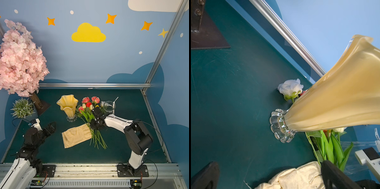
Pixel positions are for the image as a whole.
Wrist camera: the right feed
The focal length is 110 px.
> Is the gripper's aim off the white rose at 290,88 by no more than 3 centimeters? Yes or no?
No.
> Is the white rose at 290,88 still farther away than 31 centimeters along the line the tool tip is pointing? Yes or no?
No.
